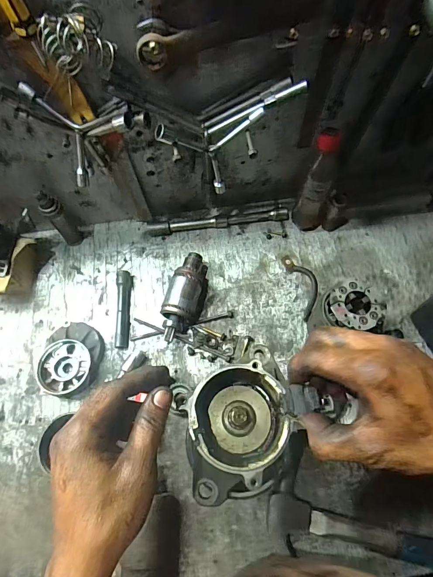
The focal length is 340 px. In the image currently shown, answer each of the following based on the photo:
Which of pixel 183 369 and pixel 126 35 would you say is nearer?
pixel 126 35

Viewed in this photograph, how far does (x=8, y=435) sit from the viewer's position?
19.68 inches

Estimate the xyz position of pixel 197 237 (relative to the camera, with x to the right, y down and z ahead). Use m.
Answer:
(-0.034, -0.095, 0.627)

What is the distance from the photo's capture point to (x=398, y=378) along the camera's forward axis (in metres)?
0.210

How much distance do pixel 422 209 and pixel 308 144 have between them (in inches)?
11.85

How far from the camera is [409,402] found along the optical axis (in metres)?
0.208

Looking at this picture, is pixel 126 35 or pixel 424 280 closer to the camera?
pixel 126 35

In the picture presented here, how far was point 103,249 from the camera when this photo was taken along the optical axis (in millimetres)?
625

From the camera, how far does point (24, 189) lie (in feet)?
1.754

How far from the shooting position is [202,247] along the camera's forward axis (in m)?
0.615

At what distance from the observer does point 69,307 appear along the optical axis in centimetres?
58.0

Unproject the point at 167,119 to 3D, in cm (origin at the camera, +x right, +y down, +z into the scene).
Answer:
(-5.9, -20.5, 41.3)

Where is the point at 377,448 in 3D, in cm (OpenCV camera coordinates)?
(10.5, 10.4, 22.2)

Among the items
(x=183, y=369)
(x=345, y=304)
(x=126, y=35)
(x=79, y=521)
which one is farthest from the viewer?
(x=183, y=369)

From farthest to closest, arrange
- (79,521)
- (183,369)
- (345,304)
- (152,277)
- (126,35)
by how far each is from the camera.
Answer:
(152,277)
(183,369)
(345,304)
(126,35)
(79,521)

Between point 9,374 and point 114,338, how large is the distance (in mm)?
170

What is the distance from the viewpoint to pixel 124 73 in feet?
1.247

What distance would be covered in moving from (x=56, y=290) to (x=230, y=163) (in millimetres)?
369

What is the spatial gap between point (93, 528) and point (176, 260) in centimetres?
43.8

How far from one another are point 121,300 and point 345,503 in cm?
43.2

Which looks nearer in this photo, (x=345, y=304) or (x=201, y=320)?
(x=345, y=304)

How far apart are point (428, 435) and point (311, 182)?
0.404 meters

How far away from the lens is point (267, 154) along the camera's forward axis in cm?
54.2
